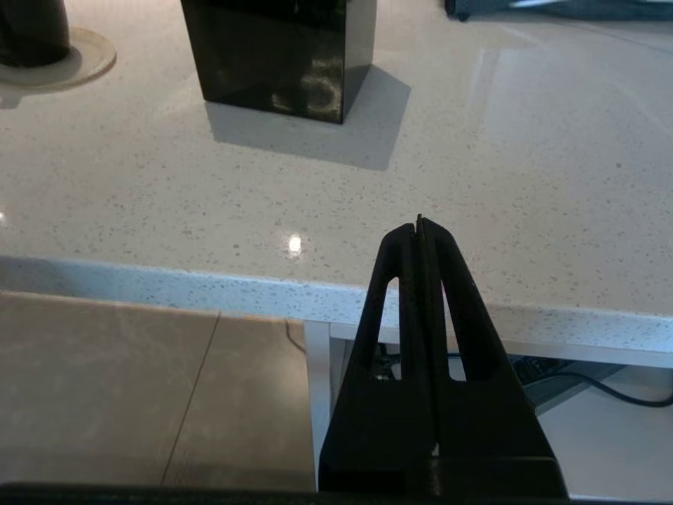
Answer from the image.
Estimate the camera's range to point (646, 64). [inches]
I'd estimate 19.3 inches.
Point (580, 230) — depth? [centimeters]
Looks like 31.0 centimeters.
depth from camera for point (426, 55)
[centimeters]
Maybe 47.8 centimeters.
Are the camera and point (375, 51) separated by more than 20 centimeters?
yes
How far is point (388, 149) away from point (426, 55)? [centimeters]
I get 18.0 centimeters.
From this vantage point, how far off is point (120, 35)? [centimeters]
I'd estimate 48.1 centimeters.
